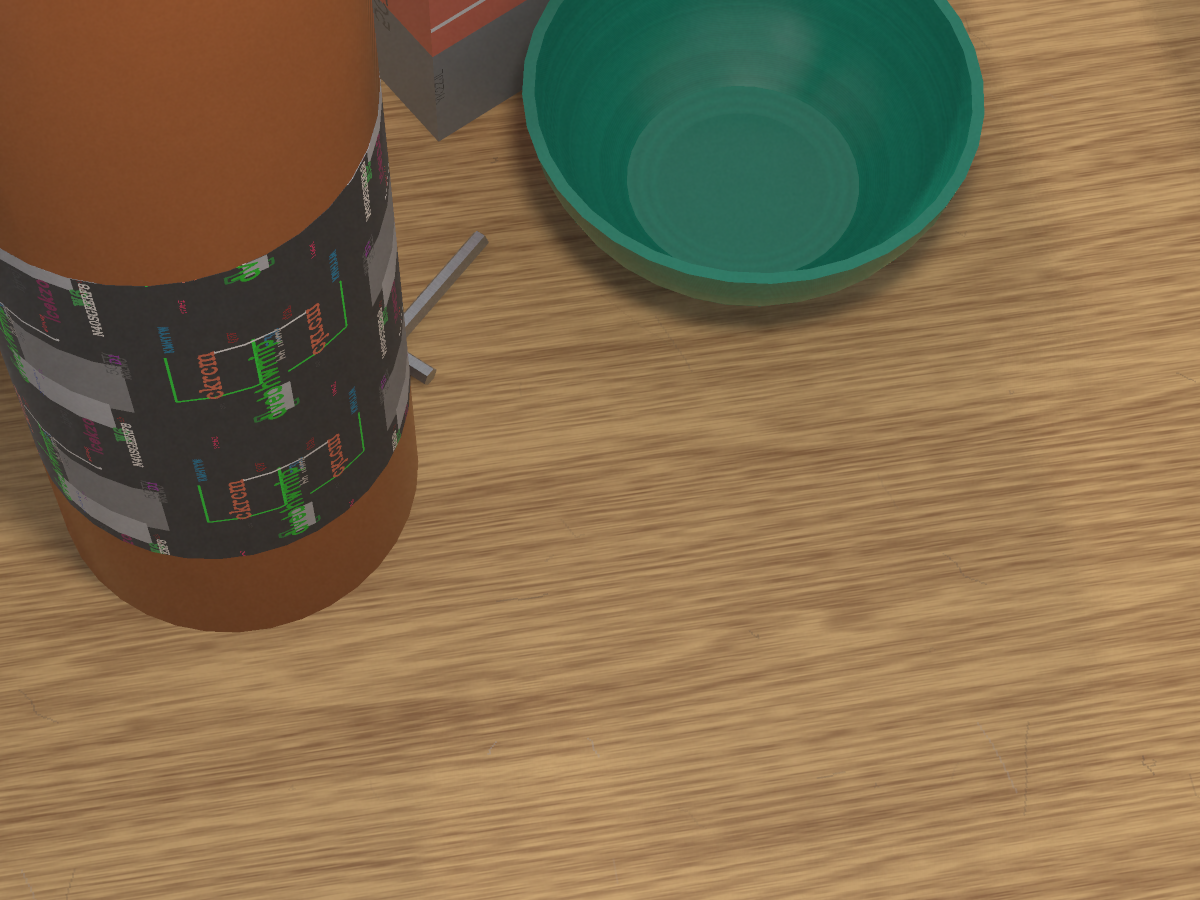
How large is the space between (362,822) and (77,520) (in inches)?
3.76

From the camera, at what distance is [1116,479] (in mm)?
634

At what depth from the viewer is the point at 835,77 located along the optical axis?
2.221 feet

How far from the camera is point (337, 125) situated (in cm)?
46.8

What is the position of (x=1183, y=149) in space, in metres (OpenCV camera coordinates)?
(0.155, -0.080, 0.682)

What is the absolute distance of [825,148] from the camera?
26.56 inches

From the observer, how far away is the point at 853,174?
2.199 feet

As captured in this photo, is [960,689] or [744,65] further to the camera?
[744,65]

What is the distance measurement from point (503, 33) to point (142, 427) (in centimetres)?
18.5

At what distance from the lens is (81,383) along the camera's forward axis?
1.681 ft

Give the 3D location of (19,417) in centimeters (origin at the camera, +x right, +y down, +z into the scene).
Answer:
(-14.5, -0.8, 63.8)

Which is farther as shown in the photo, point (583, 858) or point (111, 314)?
point (583, 858)

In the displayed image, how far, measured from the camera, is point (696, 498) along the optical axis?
2.065ft

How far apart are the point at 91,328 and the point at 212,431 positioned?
0.04m

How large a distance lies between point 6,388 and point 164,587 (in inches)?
3.28

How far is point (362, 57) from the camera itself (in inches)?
18.45

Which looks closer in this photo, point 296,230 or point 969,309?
point 296,230
